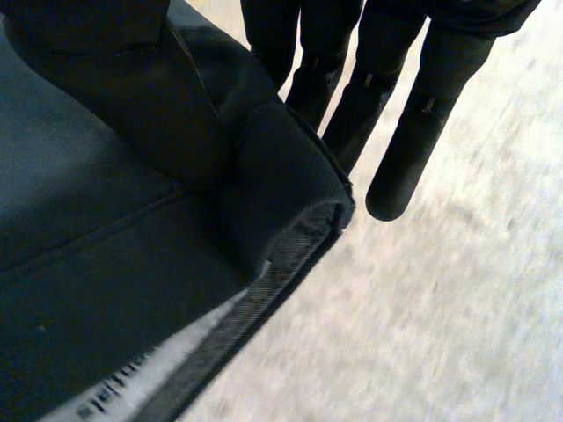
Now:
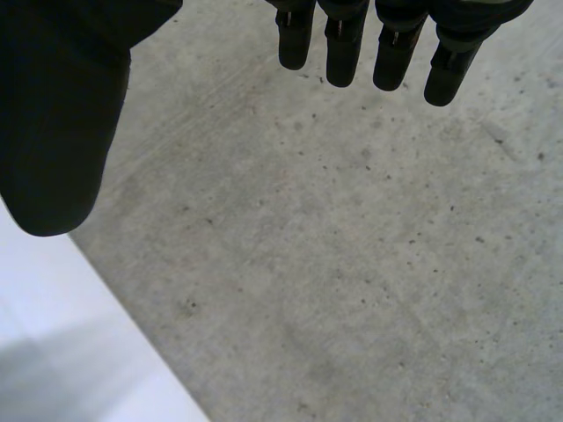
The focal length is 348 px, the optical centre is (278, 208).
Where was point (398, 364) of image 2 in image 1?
out of view
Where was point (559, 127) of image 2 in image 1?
[521, 194]
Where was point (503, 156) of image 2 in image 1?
[474, 230]
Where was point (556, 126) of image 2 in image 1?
[518, 193]
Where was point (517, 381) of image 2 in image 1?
out of view
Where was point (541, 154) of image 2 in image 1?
[510, 222]
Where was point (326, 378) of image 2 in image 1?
out of view
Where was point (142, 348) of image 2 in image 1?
out of view
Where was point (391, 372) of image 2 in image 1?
out of view
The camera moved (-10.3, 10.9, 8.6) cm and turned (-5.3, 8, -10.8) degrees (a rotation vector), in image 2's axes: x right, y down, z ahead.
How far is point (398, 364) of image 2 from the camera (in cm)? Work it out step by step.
Same point in image 1: out of view, so can't triangulate
Depth by eye ≈ 46.9 cm
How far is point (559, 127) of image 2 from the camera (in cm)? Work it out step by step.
Same point in image 1: (521, 194)
Lens distortion: small
Corrected for the turn = (521, 194) rotated by (5.3, -8, 10.8) degrees = (457, 202)
Parallax in x = 457 − 559 = -102 px
Pixels from centre = 457 − 278 = 179 px
Depth = (focal length × move right − pixels from centre × move ahead) ÷ parallax = (348 × (-10.3) − 179 × 8.6) ÷ (-102) = (-3584.4 − 1539.4) ÷ (-102) = -5123.8 ÷ (-102) = 50.2 cm
